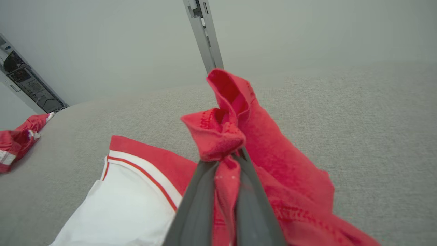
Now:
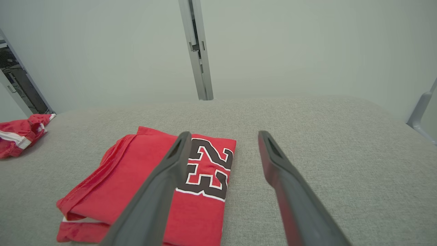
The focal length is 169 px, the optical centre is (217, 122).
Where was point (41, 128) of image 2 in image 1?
[31, 135]
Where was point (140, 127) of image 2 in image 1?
[114, 138]
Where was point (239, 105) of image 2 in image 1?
[255, 88]
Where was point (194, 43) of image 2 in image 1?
[194, 6]
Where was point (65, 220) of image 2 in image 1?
out of view
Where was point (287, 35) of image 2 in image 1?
out of view
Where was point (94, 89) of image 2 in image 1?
[97, 77]
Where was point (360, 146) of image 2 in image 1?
out of view
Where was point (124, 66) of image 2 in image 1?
[120, 47]
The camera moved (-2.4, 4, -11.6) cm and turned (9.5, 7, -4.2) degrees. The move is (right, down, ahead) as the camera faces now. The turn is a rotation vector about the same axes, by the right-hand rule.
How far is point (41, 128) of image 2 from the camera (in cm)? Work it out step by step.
In image 1: (31, 135)
Lens distortion: too large to triangulate
Depth by eye ≈ 44.1 cm
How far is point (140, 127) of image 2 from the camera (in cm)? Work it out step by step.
In image 1: (114, 138)
Lens distortion: small
With the camera's turn undone = (114, 138) rotated by (-9.5, -7, 4.2) degrees = (78, 160)
Parallax in x = 78 - 140 = -62 px
Pixels from centre = 78 - 217 = -139 px
Depth = (focal length * move right - pixels from centre * move ahead) / parallax = (169 * (-2.4) - (-139) * (-11.6)) / (-62) = (-405.6 - 1612.4) / (-62) = -2018 / (-62) = 32.5 cm
